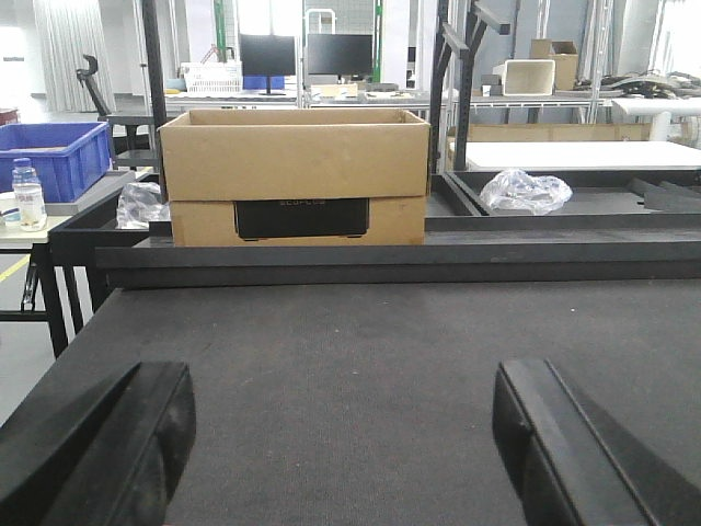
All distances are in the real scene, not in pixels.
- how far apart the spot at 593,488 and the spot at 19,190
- Approximately 1480 mm.
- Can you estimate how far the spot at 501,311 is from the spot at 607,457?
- Approximately 837 mm.
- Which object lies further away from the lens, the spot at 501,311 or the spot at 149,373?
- The spot at 501,311.
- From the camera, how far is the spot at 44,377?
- Approximately 718 mm.
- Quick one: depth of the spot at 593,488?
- Approximately 70 mm.
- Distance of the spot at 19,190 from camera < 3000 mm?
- Yes.
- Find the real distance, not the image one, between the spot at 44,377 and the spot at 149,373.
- Approximately 730 mm.
